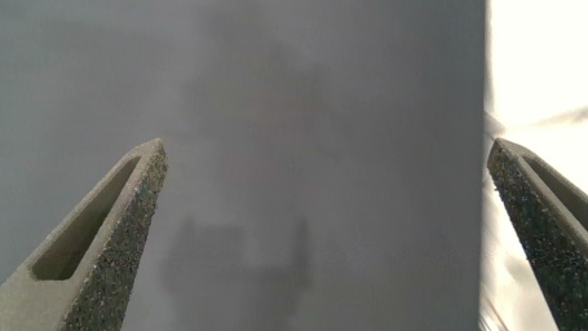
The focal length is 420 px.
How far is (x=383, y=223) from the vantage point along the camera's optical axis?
1.345 feet

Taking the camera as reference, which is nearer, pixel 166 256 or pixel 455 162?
pixel 166 256

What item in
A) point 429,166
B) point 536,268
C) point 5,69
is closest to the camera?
point 536,268

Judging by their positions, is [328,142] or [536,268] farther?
[328,142]

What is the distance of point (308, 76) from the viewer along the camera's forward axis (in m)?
0.412

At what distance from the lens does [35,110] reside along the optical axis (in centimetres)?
36.1

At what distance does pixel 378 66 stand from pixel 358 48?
2.7cm

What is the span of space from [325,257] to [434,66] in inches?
8.98

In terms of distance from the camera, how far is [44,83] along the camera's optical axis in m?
0.365

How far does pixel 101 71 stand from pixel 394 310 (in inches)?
13.86

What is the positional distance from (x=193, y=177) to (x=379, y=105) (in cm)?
19.6

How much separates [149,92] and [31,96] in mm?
99

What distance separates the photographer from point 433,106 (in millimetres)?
434

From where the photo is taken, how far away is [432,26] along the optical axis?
17.49 inches

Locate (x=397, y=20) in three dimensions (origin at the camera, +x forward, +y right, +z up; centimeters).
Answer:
(43.8, 10.7, 15.1)

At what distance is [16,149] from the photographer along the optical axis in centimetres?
35.5

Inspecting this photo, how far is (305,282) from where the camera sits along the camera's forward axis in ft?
1.277

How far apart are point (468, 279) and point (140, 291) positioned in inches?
12.39

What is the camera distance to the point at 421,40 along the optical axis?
0.440 metres

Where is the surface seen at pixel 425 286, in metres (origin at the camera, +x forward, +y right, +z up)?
(0.411, 0.129, -0.119)

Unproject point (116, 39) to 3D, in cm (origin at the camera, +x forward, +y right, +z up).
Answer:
(38.1, -16.2, 11.5)

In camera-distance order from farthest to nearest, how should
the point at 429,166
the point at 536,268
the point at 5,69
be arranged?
1. the point at 429,166
2. the point at 5,69
3. the point at 536,268

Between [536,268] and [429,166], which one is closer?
[536,268]
